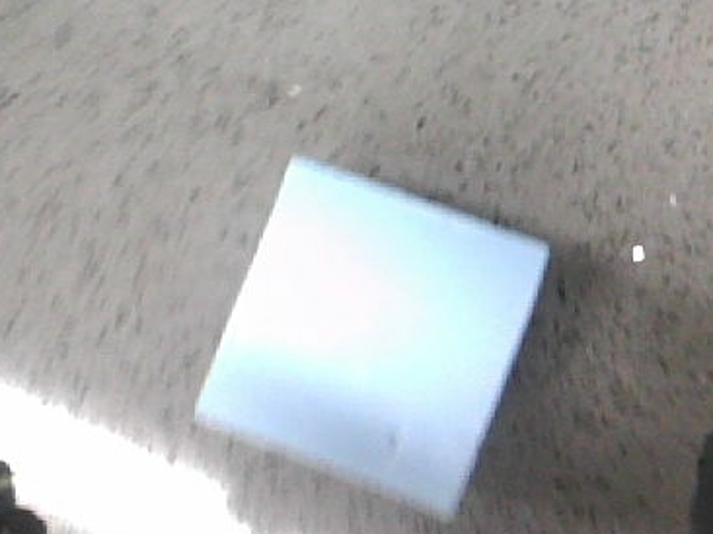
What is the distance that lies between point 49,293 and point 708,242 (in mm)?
179

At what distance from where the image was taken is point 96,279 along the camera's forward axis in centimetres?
26.2

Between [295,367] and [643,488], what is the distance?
11.1cm

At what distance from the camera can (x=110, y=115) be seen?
0.27m

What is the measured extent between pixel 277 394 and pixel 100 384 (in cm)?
8.2

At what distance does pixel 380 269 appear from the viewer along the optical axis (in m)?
0.20

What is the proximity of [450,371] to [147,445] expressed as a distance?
10.1 centimetres

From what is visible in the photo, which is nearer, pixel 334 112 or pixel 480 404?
pixel 480 404

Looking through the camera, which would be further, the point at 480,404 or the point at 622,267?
the point at 622,267

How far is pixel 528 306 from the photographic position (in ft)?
0.65

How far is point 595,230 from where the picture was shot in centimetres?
26.1

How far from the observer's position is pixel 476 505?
0.833 feet

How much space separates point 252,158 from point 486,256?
3.61 inches

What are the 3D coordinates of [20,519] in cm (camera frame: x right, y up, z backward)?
(-3.8, -2.8, -10.9)

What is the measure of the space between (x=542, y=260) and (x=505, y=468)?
79 mm

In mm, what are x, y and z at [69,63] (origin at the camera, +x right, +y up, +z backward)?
(-81, 57, -269)

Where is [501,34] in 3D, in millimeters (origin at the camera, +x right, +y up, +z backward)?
(40, 65, -267)

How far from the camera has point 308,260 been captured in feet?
0.65

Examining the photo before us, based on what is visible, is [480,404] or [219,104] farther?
[219,104]

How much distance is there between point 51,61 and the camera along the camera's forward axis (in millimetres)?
269

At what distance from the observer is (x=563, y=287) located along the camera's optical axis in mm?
259
